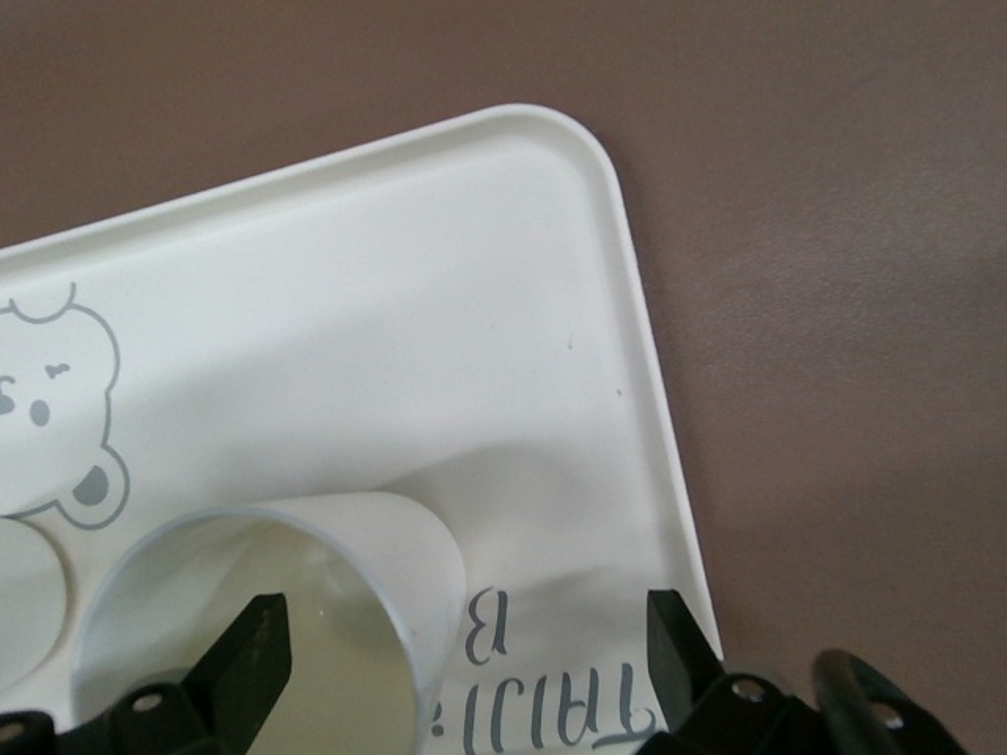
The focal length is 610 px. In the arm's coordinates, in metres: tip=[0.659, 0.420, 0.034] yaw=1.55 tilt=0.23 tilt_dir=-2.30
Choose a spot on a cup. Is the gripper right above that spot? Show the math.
Cup: at (365, 565)
Going straight down, the gripper lands at: (467, 601)
Gap right in the image ≈ -0.014 m
Gap up in the image ≈ 0.018 m
Image right, in the arm's axes = (cos(yaw), sin(yaw)) = (cos(1.55), sin(1.55)) = (0.021, 1.000)
Image up, in the arm's axes = (-sin(yaw), cos(yaw)) = (-1.000, 0.021)
Move = gap right × image right + gap up × image up = -0.014 × (0.021, 1.000) + 0.018 × (-1.000, 0.021) = (-0.018, -0.014) m
New position = tip + move = (0.659, 0.420) + (-0.018, -0.014) = (0.641, 0.406) m
Distance to move = √((-0.018)² + (-0.014)²) = 0.023 m
Lined up (within 0.02 m)? 0.023 ≥ 0.02, so no
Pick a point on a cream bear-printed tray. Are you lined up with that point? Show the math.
Cream bear-printed tray: at (406, 313)
Going straight down, the gripper lands at: (467, 601)
Gap right in the image ≈ -0.028 m
Gap up in the image ≈ 0.083 m
Image right, in the arm's axes = (cos(yaw), sin(yaw)) = (cos(1.55), sin(1.55)) = (0.021, 1.000)
Image up, in the arm's axes = (-sin(yaw), cos(yaw)) = (-1.000, 0.021)
Move = gap right × image right + gap up × image up = -0.028 × (0.021, 1.000) + 0.083 × (-1.000, 0.021) = (-0.084, -0.026) m
New position = tip + move = (0.659, 0.420) + (-0.084, -0.026) = (0.575, 0.394) m
Distance to move = √((-0.084)² + (-0.026)²) = 0.088 m
Lined up (within 0.02 m)? 0.088 ≥ 0.02, so no
